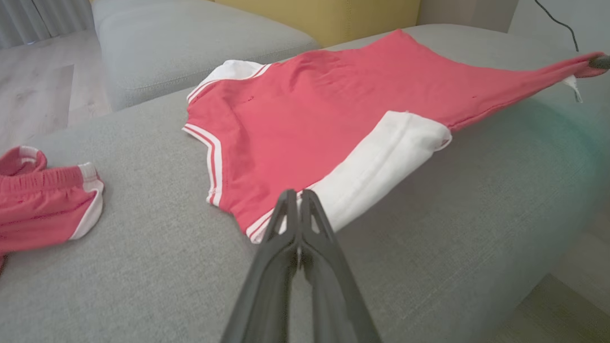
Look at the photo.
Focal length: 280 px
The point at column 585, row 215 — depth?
around 33.3 cm

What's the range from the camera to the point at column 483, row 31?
around 63.2 cm

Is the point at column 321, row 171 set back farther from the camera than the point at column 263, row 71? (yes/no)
no

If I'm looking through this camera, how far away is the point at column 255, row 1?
around 104.5 cm

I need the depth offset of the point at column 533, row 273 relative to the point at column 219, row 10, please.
around -73.7 cm

